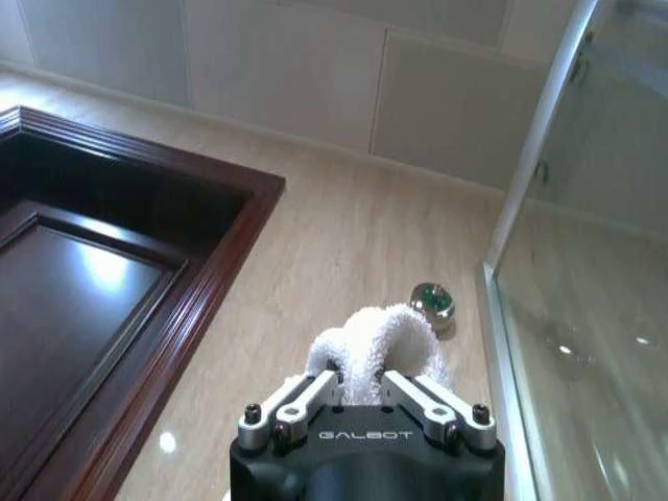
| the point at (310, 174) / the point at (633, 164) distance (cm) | 74.1 |
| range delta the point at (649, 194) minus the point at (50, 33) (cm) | -73.7 |
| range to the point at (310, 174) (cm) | 100.2 |
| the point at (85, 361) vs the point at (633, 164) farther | point at (85, 361) |
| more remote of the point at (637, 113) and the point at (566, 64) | point at (566, 64) |
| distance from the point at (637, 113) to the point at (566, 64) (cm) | 18.1 |
